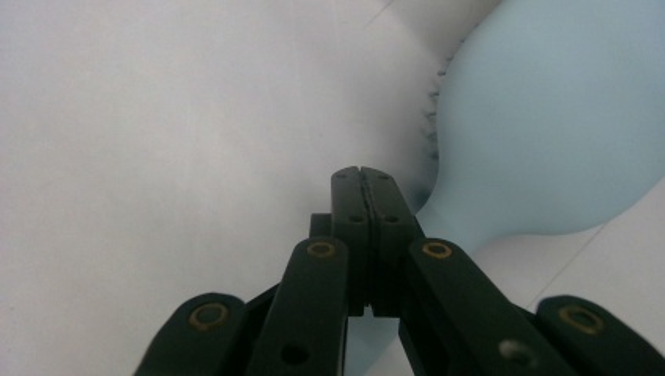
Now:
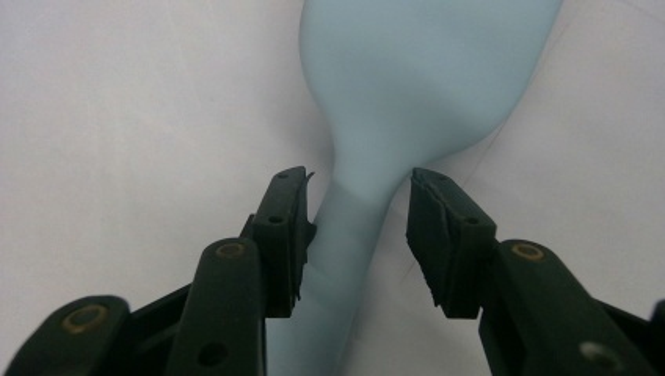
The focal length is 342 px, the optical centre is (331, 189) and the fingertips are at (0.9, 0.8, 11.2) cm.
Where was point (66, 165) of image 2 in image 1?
[152, 170]
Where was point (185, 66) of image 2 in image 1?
[300, 95]
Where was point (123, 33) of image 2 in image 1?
[241, 47]
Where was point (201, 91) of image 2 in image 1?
[312, 124]
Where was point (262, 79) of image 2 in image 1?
[377, 126]
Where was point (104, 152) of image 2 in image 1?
[195, 165]
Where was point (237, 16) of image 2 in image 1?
[364, 57]
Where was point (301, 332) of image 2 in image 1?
out of view
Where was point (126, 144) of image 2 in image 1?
[221, 162]
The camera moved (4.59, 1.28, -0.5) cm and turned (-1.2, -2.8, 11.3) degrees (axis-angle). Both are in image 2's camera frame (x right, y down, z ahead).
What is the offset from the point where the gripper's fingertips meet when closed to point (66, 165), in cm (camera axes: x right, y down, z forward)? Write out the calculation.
Same point in image 1: (152, 170)
Lens distortion: small
Corrected for the turn = (152, 170) rotated by (1.2, 2.8, -11.3) degrees = (172, 196)
Shift in x = 172 - 66 = 106 px
Pixels from centre = 172 - 331 = -159 px
Depth = (focal length · move right - pixels from centre · move ahead) / shift = (342 · 4.59 - (-159) · (-0.5)) / 106 = (1569.78 - 79.5) / 106 = 1490.28 / 106 = 14.1 cm
Right of the camera = (x - centre x) · depth / focal length = (66 - 331) · 14.1 / 342 = -10.9 cm
Down from the camera = (y - centre y) · depth / focal length = (165 - 189) · 14.1 / 342 = -1.0 cm
Offset = (right, down, depth) - fingertips = (-10.9, -1.0, 14.1) - (0.9, 0.8, 11.2) = (-11.8, -1.8, 2.9) cm
If I closed now, would that point be between the fingertips? no
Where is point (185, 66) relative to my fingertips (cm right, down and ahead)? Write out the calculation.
Same point in image 1: (300, 95)
Lens distortion: small
Corrected for the turn = (300, 95) rotated by (1.2, 2.8, -11.3) degrees = (298, 94)
Shift in x = 298 - 185 = 113 px
Pixels from centre = 298 - 331 = -33 px
Depth = (focal length · move right - pixels from centre · move ahead) / shift = (342 · 4.59 - (-33) · (-0.5)) / 113 = (1569.78 - 16.5) / 113 = 1553.28 / 113 = 13.7 cm
Right of the camera = (x - centre x) · depth / focal length = (185 - 331) · 13.7 / 342 = -5.8 cm
Down from the camera = (y - centre y) · depth / focal length = (66 - 189) · 13.7 / 342 = -4.9 cm
Offset = (right, down, depth) - fingertips = (-5.8, -4.9, 13.7) - (0.9, 0.8, 11.2) = (-6.7, -5.7, 2.5) cm
If I closed now, would that point be between the fingertips? no
